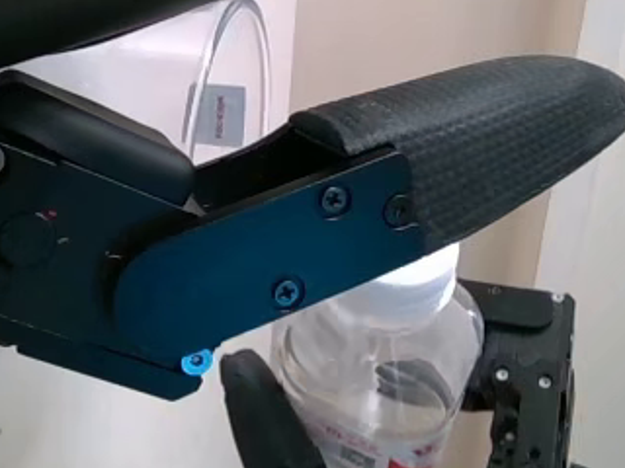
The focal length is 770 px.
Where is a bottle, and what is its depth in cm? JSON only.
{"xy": [375, 361], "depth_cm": 20.4}
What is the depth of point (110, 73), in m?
0.272
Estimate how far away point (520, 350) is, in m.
0.231
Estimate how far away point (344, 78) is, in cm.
79.3
